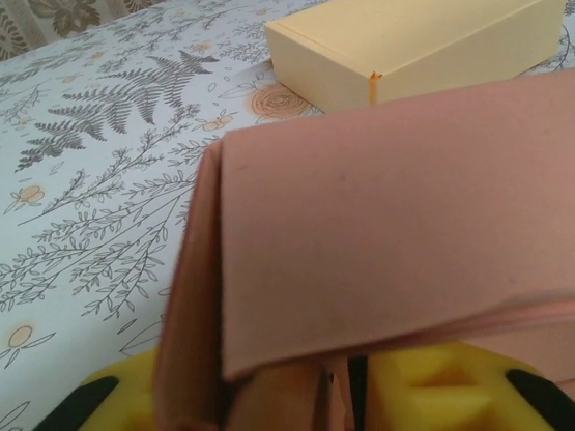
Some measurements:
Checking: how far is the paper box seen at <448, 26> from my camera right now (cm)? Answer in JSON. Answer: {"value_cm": 21}
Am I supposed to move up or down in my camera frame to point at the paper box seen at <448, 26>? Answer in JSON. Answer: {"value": "up"}
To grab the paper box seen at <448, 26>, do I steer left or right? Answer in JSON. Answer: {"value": "right"}
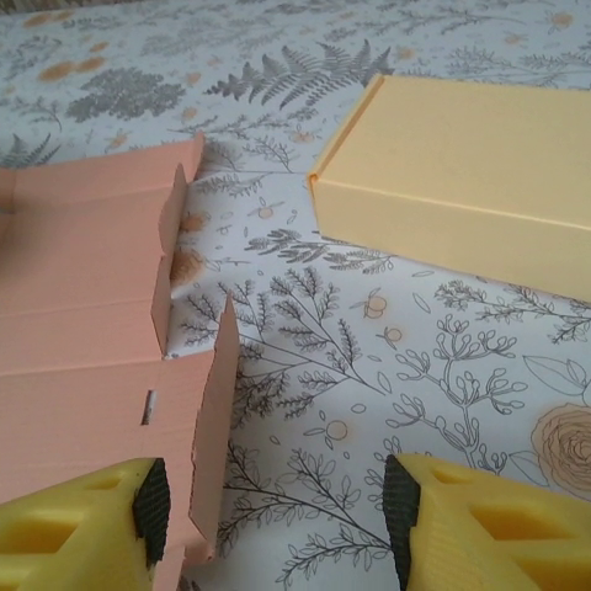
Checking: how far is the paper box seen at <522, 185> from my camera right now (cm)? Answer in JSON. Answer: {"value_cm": 22}
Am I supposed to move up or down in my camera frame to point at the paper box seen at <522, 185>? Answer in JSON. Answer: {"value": "up"}
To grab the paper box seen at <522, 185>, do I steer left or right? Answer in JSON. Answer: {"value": "right"}
